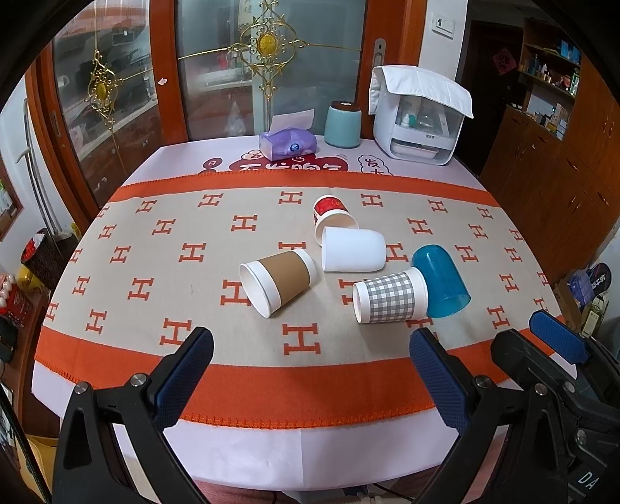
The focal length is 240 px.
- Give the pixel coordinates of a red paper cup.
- x=333, y=214
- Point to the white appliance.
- x=420, y=116
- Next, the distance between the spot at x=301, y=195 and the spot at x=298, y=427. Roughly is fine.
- roughly 16 inches
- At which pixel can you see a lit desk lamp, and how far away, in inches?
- I can't see the lit desk lamp here.
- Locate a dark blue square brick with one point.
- I'd need a view that shows the dark blue square brick, and this one doesn't.
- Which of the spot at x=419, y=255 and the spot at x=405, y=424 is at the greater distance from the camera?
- the spot at x=419, y=255
